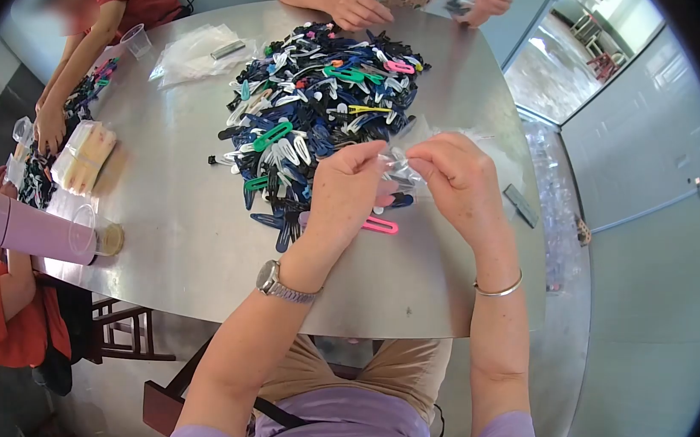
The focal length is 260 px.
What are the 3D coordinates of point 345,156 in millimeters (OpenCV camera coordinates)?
(-4, -59, 246)

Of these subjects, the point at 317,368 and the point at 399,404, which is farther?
the point at 317,368

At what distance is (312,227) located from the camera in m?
0.232

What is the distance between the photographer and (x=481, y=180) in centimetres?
19.9

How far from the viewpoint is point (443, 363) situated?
44.3 centimetres

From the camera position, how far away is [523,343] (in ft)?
0.745

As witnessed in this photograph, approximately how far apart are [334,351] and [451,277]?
2.634ft

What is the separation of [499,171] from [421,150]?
0.200m

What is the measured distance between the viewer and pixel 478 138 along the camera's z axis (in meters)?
0.358

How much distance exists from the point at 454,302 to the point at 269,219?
28.4 centimetres

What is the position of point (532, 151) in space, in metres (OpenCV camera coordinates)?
(0.591, -0.233, 0.676)

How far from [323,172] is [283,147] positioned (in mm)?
111

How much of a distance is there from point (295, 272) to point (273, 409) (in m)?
0.298

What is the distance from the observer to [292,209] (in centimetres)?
30.7

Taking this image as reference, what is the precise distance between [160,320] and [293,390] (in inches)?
40.21

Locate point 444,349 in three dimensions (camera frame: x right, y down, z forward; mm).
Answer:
(192, 254, 447)

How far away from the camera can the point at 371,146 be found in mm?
268

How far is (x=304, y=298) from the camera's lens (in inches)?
9.61

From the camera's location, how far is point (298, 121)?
1.093ft

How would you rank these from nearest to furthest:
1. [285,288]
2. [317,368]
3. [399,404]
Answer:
[285,288] → [399,404] → [317,368]

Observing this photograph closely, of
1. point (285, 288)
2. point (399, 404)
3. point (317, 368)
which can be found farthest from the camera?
point (317, 368)

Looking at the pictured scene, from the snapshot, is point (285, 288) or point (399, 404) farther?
point (399, 404)
